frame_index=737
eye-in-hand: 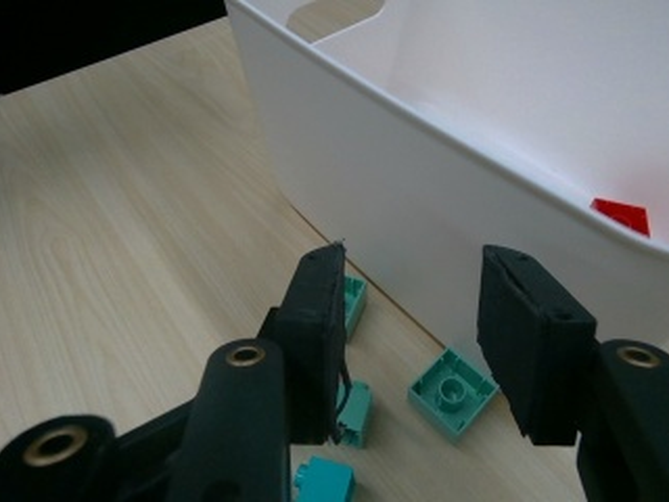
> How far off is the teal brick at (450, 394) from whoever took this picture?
Approximately 22.3cm
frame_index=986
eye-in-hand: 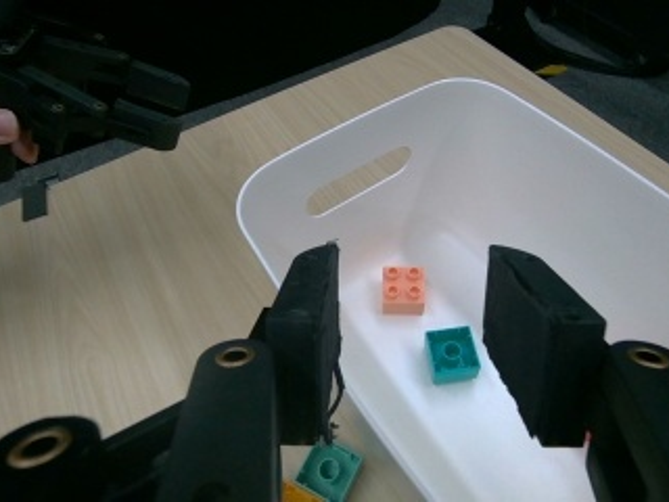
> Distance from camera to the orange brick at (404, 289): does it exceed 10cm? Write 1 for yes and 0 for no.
1
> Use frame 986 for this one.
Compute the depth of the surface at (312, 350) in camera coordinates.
Approximately 7.3cm
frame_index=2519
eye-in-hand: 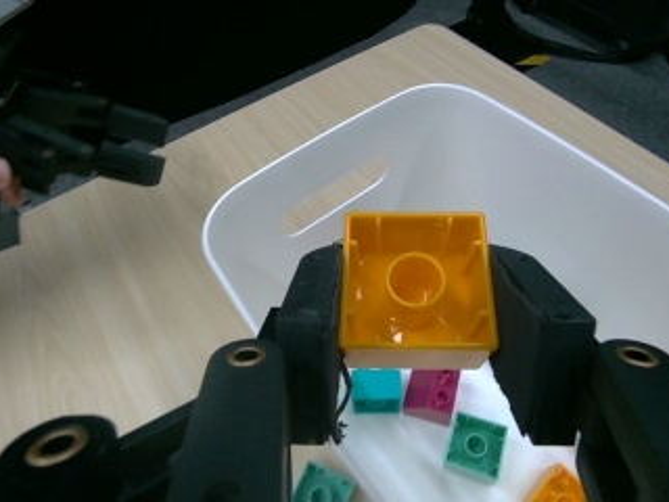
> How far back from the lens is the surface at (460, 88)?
Approximately 26.4cm
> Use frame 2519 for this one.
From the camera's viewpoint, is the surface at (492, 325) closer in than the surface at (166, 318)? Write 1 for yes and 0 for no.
1
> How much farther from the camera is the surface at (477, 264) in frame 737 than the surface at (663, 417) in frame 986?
11.4cm
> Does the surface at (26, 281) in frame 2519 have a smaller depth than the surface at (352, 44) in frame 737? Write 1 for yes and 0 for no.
0
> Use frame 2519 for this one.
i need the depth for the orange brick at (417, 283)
Approximately 10.3cm
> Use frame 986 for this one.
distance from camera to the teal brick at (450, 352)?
Approximately 31.1cm
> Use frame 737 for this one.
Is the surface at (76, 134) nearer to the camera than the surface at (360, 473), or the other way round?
The surface at (360, 473)
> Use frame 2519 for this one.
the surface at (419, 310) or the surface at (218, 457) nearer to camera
The surface at (218, 457)
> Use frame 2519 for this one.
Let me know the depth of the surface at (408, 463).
Approximately 28.4cm
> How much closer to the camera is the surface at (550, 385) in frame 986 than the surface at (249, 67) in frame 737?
15.7cm
